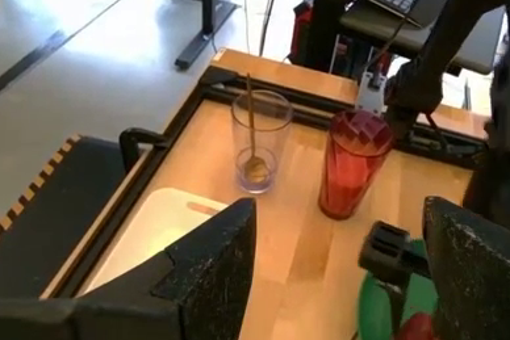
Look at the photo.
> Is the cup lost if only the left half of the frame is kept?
yes
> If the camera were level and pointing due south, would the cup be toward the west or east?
west
